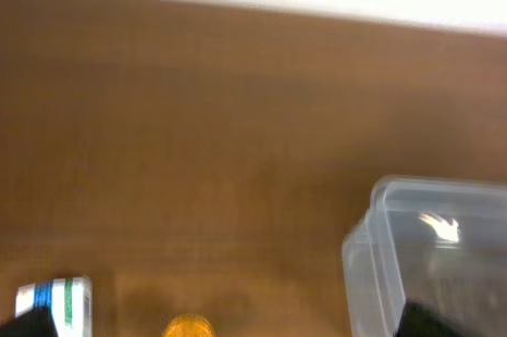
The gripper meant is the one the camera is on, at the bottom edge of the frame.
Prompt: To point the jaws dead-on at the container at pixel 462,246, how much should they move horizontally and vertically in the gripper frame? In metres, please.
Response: right 0.245, down 0.138

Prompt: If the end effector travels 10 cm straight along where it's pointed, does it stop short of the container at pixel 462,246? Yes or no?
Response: Yes.

